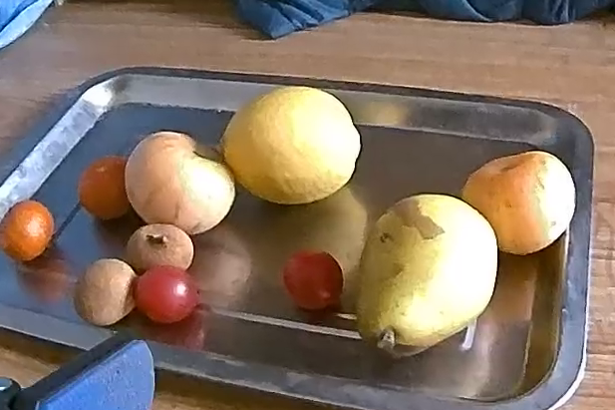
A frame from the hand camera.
With the gripper fingers opening to 10 centimetres, is the yellowish fruit @ column 293, row 142 too wide to fit between them? Yes or no?
Answer:
No.
In this image, would the orange fruit @ column 99, row 191 be right or left of the tray @ column 514, row 367?
Answer:
Left.
left or right: which way does the yellowish fruit @ column 293, row 142 go to reach the orange fruit @ column 99, row 191?
Answer:
Left.
Which vertical direction in the frame gets the orange fruit @ column 99, row 191 over to the tray @ column 514, row 367?
Answer:
Down.
Compared to the yellowish fruit @ column 293, row 142, which way vertically is the tray @ column 514, row 367 in the image, down or up?
Answer:
Down.
